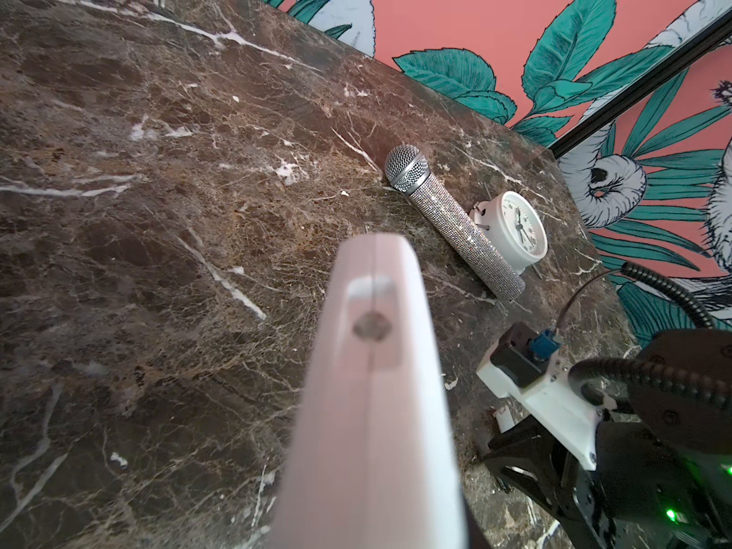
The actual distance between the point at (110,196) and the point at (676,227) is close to 92.1 centimetres.
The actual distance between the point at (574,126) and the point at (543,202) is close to 31.3 centimetres.
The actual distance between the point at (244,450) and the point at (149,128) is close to 24.3 centimetres.
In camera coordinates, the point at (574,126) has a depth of 75.5 centimetres.
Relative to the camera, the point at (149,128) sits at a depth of 25.7 centimetres.
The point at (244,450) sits 21.2 centimetres from the camera.
